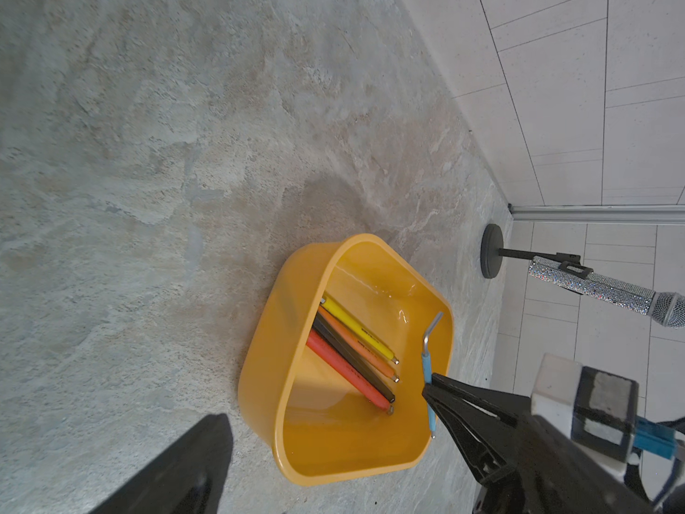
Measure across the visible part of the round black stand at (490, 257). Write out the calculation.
Physical size ~ 10.8 cm
Edge pixels: (490, 278), (492, 224)
Size in the image = sqrt((492 - 490)**2 + (278 - 224)**2) = 54 px
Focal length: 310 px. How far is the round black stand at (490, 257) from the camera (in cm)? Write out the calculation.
Distance from the camera = focal length * physical size / size in the image = 310 * 10.8 / 54 = 62.0 cm
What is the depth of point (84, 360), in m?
0.156
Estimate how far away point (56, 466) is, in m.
0.149
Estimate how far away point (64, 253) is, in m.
0.148
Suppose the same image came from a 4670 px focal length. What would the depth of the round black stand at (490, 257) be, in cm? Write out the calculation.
Distance from the camera = focal length * physical size / size in the image = 4670 * 10.8 / 54 = 934.0 cm
